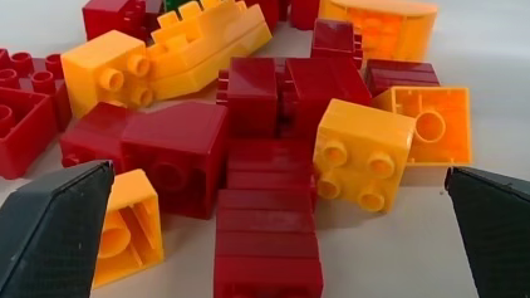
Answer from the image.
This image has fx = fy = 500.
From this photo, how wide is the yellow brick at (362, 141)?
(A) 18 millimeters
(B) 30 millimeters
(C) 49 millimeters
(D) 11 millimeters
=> (B) 30 millimeters
